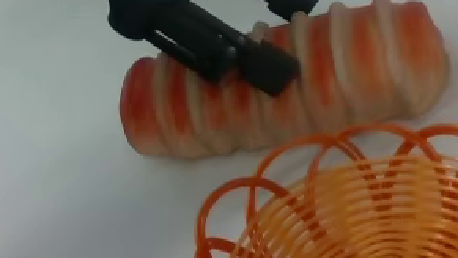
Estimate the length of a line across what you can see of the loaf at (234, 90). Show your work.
True span ≈ 14.6 cm
Opposite edges: (121, 116), (443, 45)
Apparent span = √((443 - 121)² + (116 - 45)²) = 330 px
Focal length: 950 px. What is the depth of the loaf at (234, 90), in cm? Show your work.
Distance = focal length × true span / apparent span = 950 × 14.6 / 330 = 42.0 cm
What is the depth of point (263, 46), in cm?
40.5
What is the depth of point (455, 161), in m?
0.342
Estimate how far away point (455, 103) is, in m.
0.405
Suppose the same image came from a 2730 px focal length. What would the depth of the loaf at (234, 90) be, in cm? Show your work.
Distance = focal length × true span / apparent span = 2730 × 14.6 / 330 = 120.8 cm
